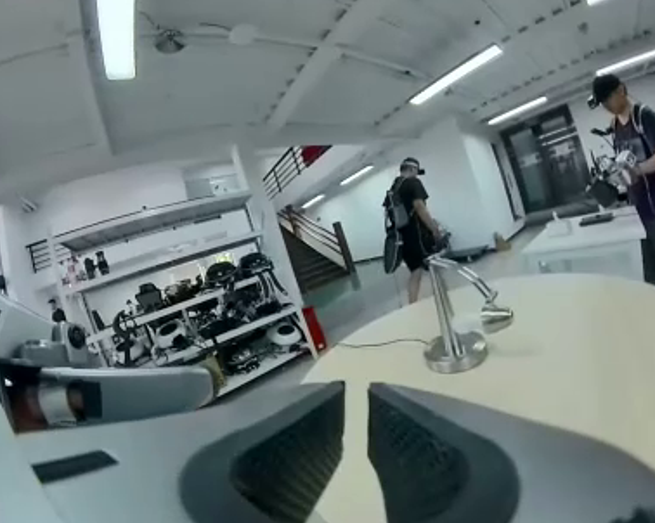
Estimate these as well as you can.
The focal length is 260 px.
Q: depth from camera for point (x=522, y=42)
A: 221 centimetres.
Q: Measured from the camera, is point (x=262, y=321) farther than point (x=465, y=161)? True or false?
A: False.
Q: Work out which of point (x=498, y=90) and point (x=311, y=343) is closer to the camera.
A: Point (x=311, y=343).
